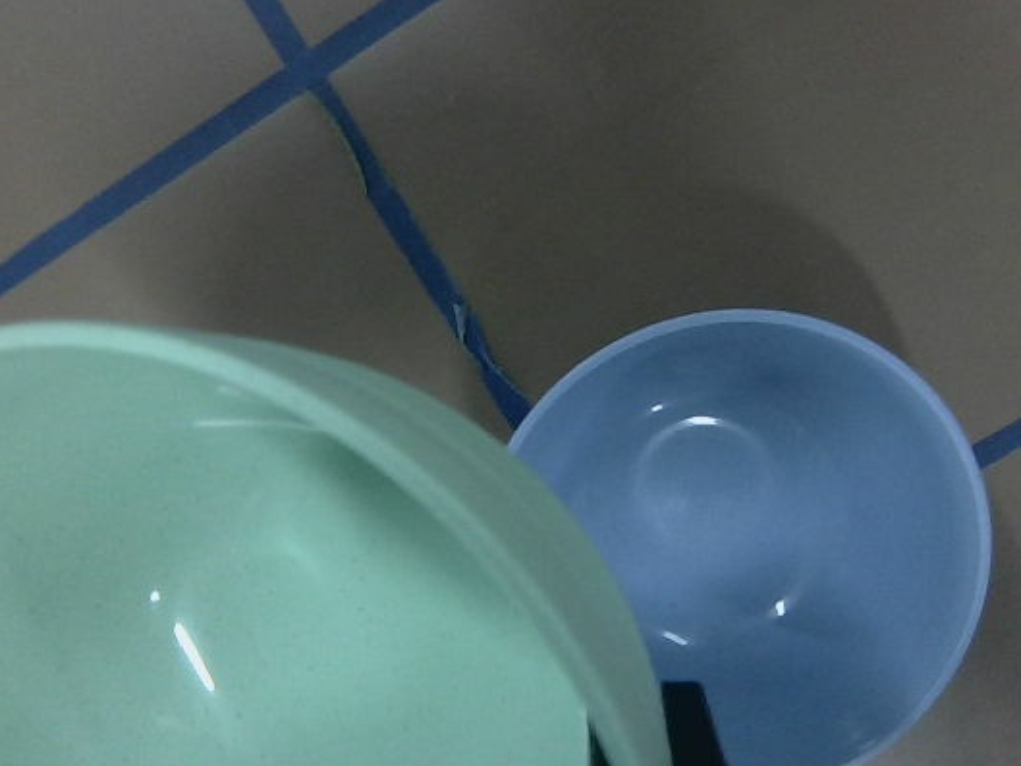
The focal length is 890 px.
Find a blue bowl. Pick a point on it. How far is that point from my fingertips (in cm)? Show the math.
Where the fingertips would meet: pixel (643, 739), depth ≈ 16.0 cm
Blue bowl: pixel (776, 491), depth ≈ 31.6 cm
Forward = object depth − fingertip depth = 31.6 − 16.0 = 15.6 cm
Right of the fingertips ≈ 5.9 cm
Down from the fingertips ≈ -3.2 cm
Straight-line distance = √(forward² + right² + down²) = √(15.6² + 5.9² + (-3.2)²) = 17.0 cm
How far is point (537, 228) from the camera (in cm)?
30.9
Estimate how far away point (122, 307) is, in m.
0.32
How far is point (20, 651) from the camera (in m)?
0.18
